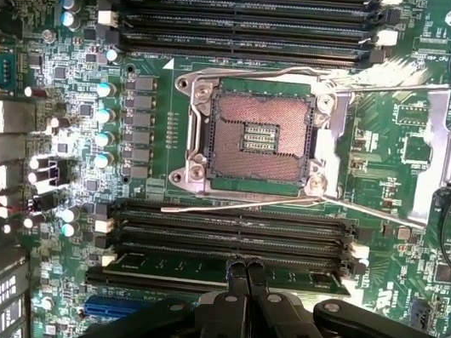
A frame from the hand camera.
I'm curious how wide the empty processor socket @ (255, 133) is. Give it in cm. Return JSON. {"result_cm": 5.7}
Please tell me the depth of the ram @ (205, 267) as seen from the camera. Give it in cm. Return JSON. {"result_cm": 19.5}
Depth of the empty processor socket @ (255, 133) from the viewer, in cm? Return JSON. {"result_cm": 19.7}
